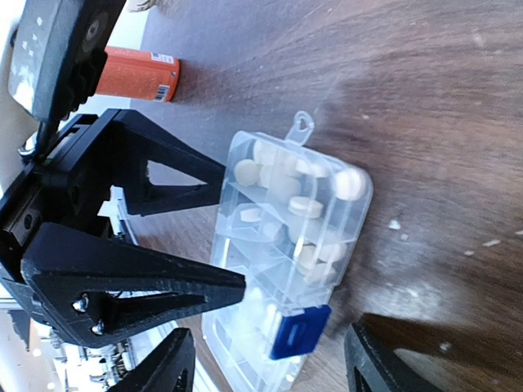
If this photo were cut into a left photo and a right photo, which one, right or left, would the orange bottle at (135, 73) mostly fit into?
left
Which way does the orange bottle at (135, 73) travel if it's shoved inward, toward the photo's middle, left or right?
right
